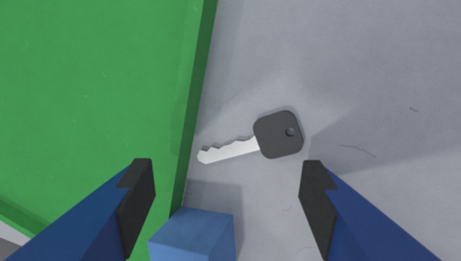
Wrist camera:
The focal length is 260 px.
Operator: How far do I shift left or right to line up with the key, in centimeters?
Robot: 1.5 to the right
Operator: How far do I shift left or right to line up with the cube, in centimeters?
Robot: 1.5 to the left
Operator: How far do I shift left or right to line up with the tray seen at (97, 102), in centimeters?
Robot: 7.2 to the left
Operator: How far do I shift left or right to line up with pixel (287, 75), in centimeters?
Robot: 2.5 to the right
Operator: How far do I shift left or right to line up with pixel (238, 20), in centimeters?
Robot: 0.5 to the right
Operator: How far do I shift left or right to line up with pixel (160, 86), in centimeters?
Robot: 3.3 to the left
Operator: Along the viewing direction, how far away is the tray, in centimeters?
Robot: 14.1
Operator: fingertips to the key, forward component along the tool axis only, in centimeters?
Robot: 1.4
